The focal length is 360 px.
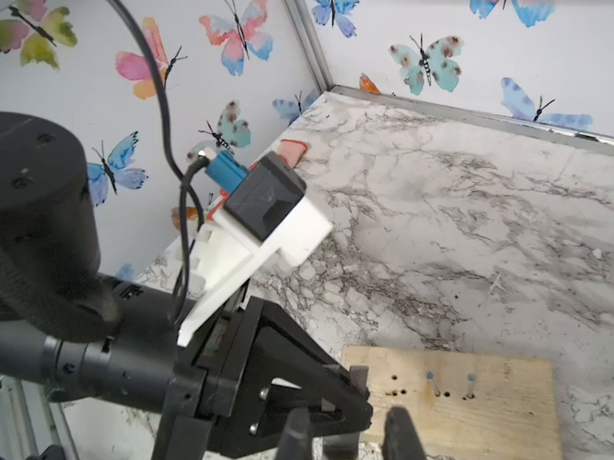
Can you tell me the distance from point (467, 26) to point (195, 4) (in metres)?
0.453

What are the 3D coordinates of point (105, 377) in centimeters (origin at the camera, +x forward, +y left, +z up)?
(16.7, 8.7, -6.0)

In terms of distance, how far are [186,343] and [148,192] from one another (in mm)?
596

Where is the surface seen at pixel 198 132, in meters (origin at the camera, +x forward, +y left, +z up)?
(0.720, 0.206, 0.177)

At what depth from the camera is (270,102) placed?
789 millimetres

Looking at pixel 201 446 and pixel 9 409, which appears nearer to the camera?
pixel 201 446

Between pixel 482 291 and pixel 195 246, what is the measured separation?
1.129 ft

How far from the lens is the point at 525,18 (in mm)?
457

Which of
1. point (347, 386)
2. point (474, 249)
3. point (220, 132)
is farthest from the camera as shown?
point (220, 132)

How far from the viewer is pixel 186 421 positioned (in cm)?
15.9

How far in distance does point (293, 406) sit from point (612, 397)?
30.8 cm

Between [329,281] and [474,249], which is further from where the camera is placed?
[329,281]

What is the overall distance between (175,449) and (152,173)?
24.11 inches

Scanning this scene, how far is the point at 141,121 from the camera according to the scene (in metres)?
0.653

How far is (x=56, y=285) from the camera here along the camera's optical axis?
0.456 feet

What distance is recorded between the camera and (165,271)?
2.145 feet

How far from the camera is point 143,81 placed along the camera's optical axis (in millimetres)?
634

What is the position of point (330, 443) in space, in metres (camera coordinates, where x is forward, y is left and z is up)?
(0.191, -0.013, -0.105)

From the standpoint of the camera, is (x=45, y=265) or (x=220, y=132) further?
(x=220, y=132)

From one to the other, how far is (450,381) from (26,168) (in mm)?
338

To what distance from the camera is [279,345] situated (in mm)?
180

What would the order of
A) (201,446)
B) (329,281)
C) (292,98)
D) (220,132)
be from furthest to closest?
(292,98)
(220,132)
(329,281)
(201,446)

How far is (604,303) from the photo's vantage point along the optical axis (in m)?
0.345
